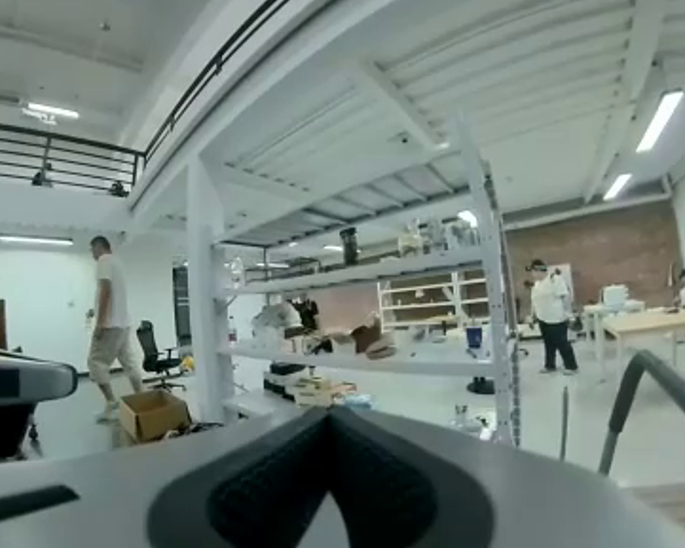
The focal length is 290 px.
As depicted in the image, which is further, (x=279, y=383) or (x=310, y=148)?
(x=310, y=148)

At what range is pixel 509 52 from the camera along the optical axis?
1.590 meters

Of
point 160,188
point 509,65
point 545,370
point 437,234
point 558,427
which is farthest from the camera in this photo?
point 545,370

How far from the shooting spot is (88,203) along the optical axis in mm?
3431

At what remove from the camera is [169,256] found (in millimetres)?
5514

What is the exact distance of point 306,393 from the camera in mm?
1678

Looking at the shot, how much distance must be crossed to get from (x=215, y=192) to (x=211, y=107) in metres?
0.725

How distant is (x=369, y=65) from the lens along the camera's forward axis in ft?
5.536

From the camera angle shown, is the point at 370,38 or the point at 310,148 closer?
the point at 370,38

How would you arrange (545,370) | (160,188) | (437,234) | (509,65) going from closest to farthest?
(437,234) < (509,65) < (160,188) < (545,370)

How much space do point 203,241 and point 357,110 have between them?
5.664 feet

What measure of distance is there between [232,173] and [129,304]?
3.774m

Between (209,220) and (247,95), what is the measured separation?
3.450 ft

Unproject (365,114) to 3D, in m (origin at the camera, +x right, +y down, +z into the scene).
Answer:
(0.214, -1.429, 2.376)

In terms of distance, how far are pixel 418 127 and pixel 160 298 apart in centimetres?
558.9

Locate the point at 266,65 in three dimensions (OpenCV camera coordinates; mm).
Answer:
(-487, -1381, 1606)

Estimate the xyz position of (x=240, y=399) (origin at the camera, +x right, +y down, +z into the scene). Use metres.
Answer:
(-0.791, 0.980, 2.045)

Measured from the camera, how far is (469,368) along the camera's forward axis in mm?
987

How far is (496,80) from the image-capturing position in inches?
74.78

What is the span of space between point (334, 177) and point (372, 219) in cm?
192.5

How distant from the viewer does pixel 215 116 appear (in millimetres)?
2016

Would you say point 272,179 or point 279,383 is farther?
point 272,179

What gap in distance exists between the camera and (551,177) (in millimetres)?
3722
